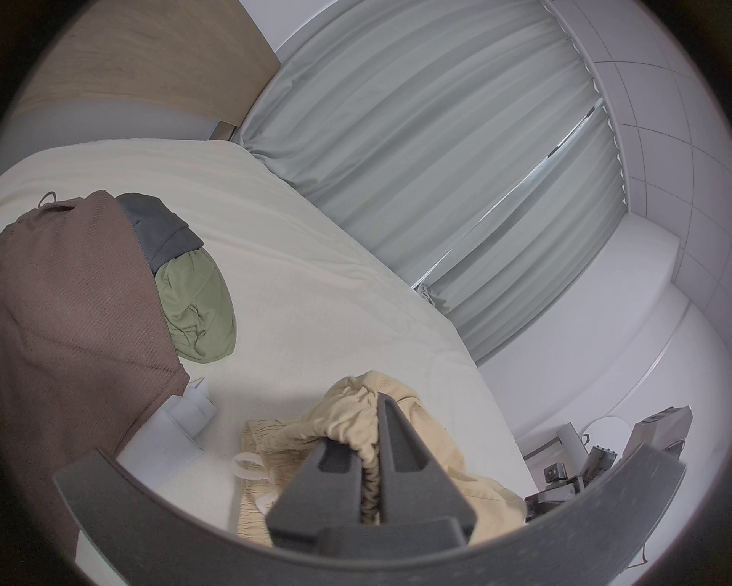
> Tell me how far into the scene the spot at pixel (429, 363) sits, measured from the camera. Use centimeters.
Around 62.0 cm.
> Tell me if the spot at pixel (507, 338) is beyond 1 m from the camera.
Yes.
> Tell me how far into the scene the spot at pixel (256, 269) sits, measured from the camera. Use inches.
Around 13.2 in.
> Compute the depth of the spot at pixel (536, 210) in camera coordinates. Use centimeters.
Around 105.3 cm.
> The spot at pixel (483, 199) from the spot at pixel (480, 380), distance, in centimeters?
Around 111.2 cm.
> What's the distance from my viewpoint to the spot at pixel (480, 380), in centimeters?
Around 102.9 cm.
